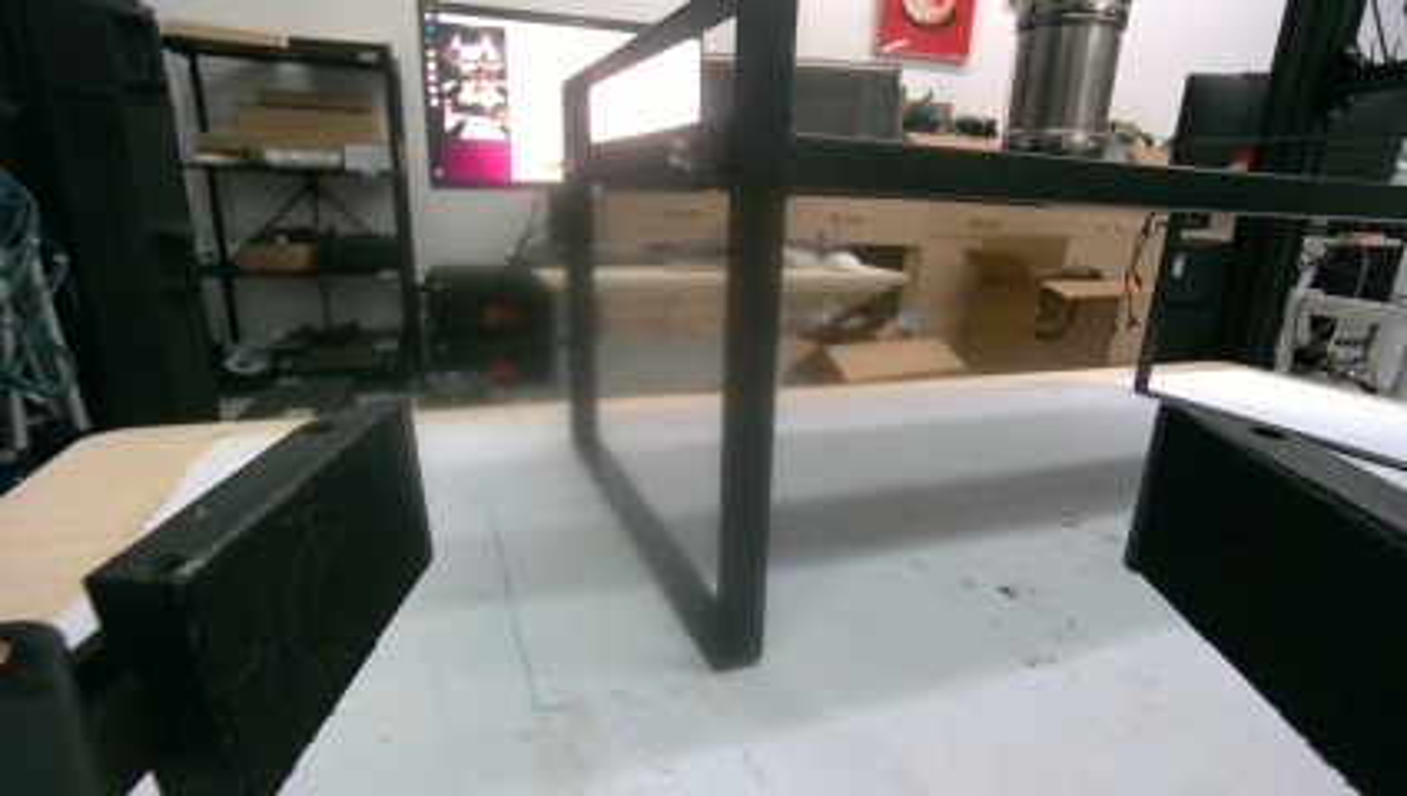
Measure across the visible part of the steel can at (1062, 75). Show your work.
Real size ≈ 3.8 cm
Opposite edges: (1018, 72), (1114, 79)
Size in pixels = √((1114 − 1018)² + (79 − 72)²) = 96 px
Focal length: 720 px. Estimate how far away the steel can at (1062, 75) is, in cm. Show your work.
Depth = focal length × real size / size in pixels = 720 × 3.8 / 96 = 28.5 cm
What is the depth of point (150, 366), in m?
1.87
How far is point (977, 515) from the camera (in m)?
0.32
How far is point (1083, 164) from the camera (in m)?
0.21
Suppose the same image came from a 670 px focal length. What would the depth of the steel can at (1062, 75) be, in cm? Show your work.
Depth = focal length × real size / size in pixels = 670 × 3.8 / 96 = 26.5 cm
